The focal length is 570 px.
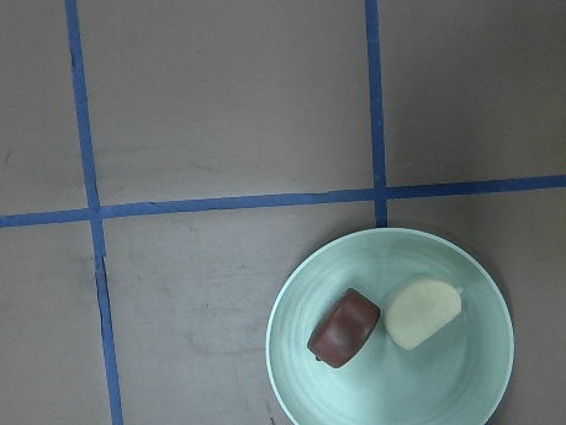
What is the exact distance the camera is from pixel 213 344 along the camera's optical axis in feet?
1.603

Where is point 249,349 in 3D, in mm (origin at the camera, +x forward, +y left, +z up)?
(486, 29, -118)

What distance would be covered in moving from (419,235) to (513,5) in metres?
0.194

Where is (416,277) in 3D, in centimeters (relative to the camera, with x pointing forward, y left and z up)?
(46.2, -10.9, -5.3)

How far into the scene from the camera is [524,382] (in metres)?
0.470

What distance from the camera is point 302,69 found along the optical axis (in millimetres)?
462

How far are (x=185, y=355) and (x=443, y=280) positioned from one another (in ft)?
0.748

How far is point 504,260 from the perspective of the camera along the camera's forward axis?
0.462 metres

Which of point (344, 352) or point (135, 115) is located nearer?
point (344, 352)

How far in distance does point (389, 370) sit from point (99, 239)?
0.884 feet

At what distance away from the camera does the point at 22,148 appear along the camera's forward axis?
1.594 ft

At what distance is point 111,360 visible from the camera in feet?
1.631

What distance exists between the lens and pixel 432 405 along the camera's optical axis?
472 mm

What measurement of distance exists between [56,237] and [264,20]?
0.251m

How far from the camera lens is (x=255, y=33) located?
0.463 metres

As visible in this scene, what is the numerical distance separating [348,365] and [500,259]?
0.504ft

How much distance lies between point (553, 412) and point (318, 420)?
199 mm

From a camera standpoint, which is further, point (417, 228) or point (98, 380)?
point (98, 380)

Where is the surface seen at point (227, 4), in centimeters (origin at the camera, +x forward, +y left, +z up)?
(46.3, 4.4, 16.6)

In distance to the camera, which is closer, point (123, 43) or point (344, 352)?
point (344, 352)

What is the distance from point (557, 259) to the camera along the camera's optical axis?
459 mm
